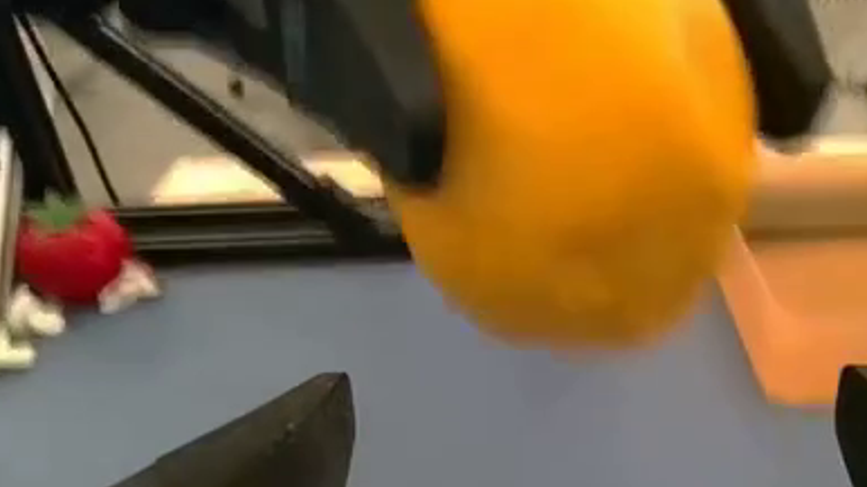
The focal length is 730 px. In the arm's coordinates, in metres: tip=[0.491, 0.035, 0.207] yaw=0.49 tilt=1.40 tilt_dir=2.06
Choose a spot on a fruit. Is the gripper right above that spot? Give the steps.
Fruit: at (580, 120)
Where the gripper would land: (584, 410)
Error right in the picture ~ -0.003 m
Error up in the picture ~ -0.008 m (measured parallel to the ground, though from here the point appears above the landing spot)
Picture right, in the arm's axes = (cos(yaw), sin(yaw)) = (cos(0.49), sin(0.49)) = (0.882, 0.471)
Picture up, in the arm's axes = (-sin(yaw), cos(yaw)) = (-0.471, 0.882)
Move = error right * picture right + error up * picture up = -0.003 * (0.882, 0.471) + (-0.008) * (-0.471, 0.882) = (0.001, -0.008) m
New position = tip + move = (0.491, 0.035) + (0.001, -0.008) = (0.492, 0.027) m
Distance to move = sqrt(0.001**2 + (-0.008)**2) = 0.008 m
Lined up (within 0.02 m)? 0.008 < 0.02, so yes
